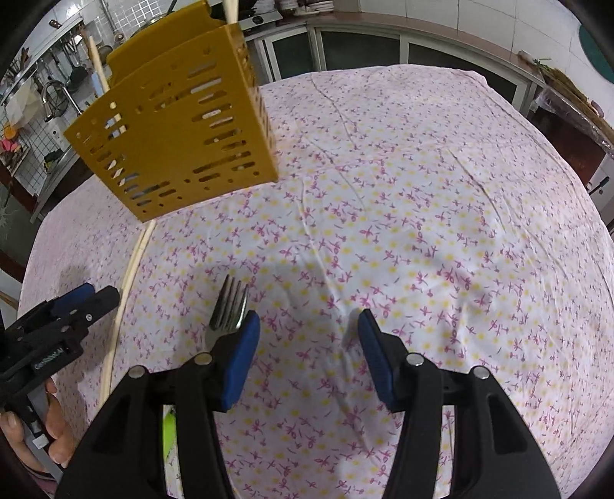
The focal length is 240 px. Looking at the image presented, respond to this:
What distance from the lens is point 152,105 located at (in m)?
0.11

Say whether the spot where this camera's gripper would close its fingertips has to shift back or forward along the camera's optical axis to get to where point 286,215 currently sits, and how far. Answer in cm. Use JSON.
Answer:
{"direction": "forward", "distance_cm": 3.8}

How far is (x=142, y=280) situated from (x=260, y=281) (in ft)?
0.36

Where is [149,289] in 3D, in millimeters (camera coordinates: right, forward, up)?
(-127, 158, -30)

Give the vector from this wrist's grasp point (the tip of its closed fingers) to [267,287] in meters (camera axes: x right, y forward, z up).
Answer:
(-0.027, 0.016, 0.015)

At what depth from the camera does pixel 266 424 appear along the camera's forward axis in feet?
0.35

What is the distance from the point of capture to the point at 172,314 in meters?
0.14

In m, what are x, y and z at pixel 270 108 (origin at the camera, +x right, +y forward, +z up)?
(-0.046, 0.247, 0.175)

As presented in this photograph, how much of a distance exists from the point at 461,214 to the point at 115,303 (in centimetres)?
27.7

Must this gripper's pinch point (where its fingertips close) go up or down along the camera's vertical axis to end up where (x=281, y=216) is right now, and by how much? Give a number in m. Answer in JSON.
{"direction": "up", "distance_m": 0.062}

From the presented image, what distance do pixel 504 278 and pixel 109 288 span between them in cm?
29.2

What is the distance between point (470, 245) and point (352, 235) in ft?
0.27

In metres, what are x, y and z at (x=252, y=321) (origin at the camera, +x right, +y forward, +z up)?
(-0.027, 0.109, -0.034)

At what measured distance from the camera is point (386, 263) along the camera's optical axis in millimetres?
139

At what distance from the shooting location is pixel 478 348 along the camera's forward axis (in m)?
0.10

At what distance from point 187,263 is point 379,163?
6.73 inches

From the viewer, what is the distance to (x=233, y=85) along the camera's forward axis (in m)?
0.11

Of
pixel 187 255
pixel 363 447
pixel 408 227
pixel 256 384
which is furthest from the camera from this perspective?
pixel 187 255

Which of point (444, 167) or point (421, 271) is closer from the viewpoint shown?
point (421, 271)

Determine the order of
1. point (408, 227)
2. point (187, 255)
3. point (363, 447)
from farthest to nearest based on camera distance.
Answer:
point (187, 255) → point (408, 227) → point (363, 447)

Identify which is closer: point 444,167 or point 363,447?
point 363,447

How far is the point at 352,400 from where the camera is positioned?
0.351ft

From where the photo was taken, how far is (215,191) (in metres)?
0.19

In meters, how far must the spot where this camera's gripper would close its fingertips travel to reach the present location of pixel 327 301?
0.01

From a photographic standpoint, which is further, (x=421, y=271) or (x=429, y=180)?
(x=429, y=180)

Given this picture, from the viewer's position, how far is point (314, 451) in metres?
0.10

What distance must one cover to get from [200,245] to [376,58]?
3.761 ft
